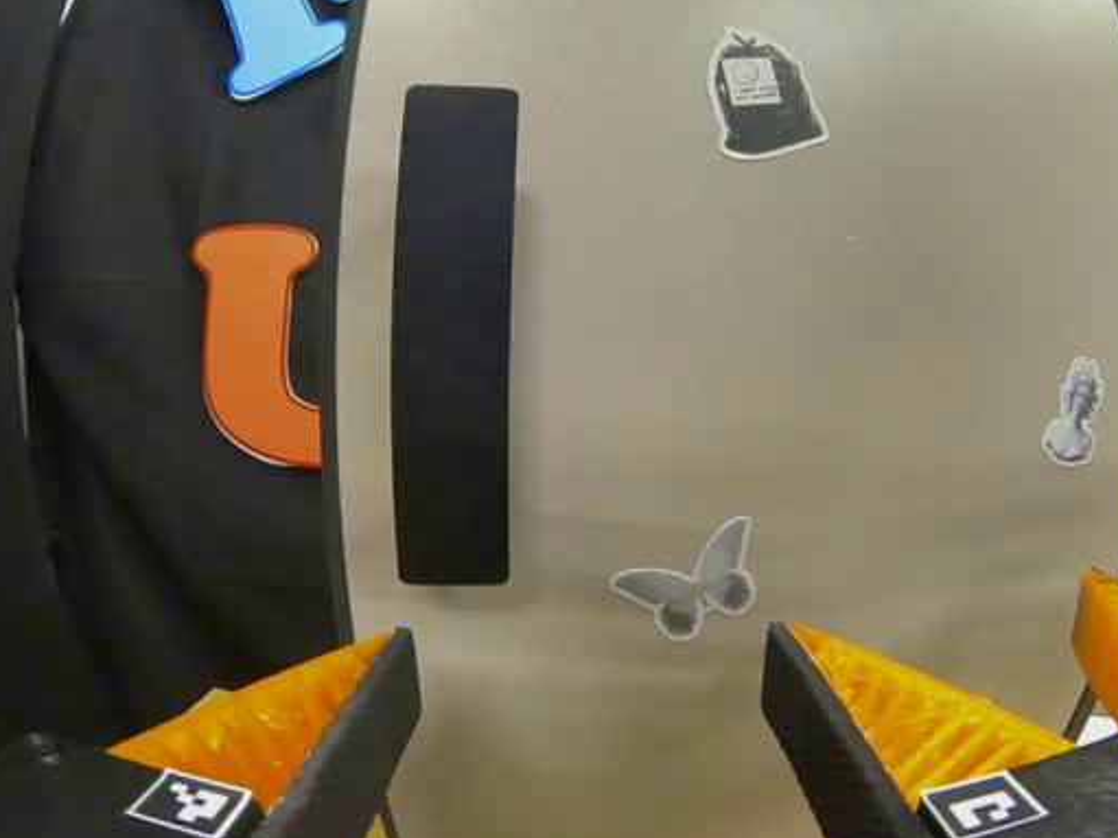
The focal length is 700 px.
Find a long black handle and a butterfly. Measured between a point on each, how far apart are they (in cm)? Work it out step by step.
Long black handle: at (449, 316), depth: about 22.1 cm
Butterfly: at (672, 594), depth: about 24.2 cm
Difference in the image plane: about 13.8 cm
Depth difference = 24.2 - 22.1 = 2.1 cm
Straight-line distance = sqrt(difference in the image plane^2 + depth difference^2) = sqrt(13.8^2 + 2.1^2) = 14.0 cm
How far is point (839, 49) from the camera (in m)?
0.241
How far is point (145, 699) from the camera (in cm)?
68.6
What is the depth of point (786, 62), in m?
0.241
